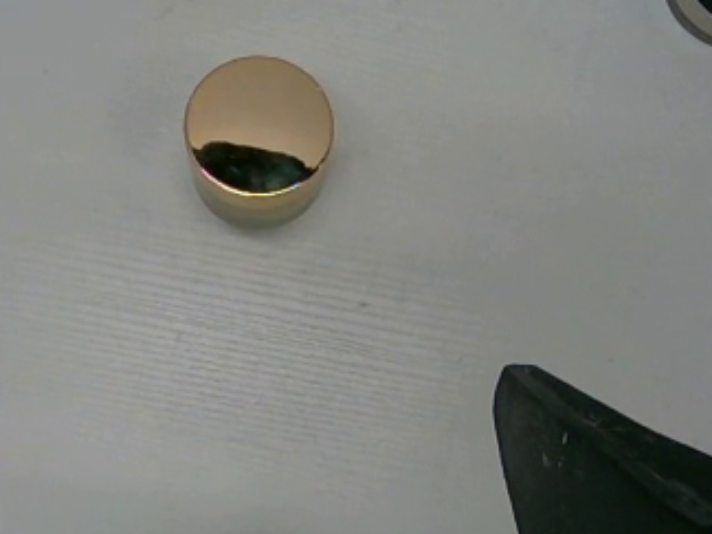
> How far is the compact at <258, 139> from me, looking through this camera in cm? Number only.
30.8
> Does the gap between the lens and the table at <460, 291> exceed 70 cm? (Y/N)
N.
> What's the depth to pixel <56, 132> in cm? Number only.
34.6
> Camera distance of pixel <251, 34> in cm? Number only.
36.6
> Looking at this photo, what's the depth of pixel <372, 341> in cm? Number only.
34.3
